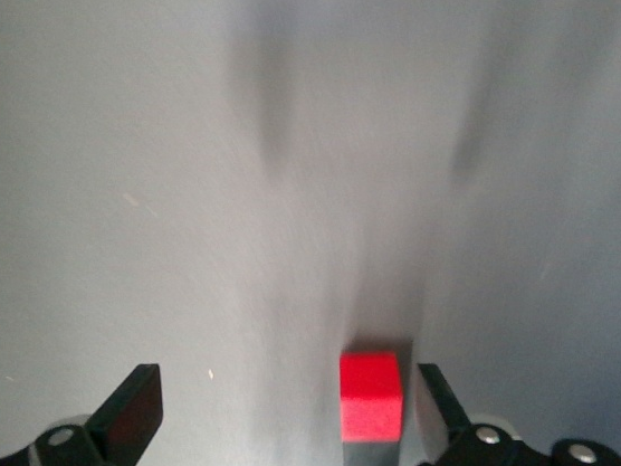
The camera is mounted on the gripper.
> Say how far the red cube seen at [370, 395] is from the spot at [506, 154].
Just about 0.147 m.
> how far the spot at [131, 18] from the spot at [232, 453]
0.294 m or so.
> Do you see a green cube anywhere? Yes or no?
no
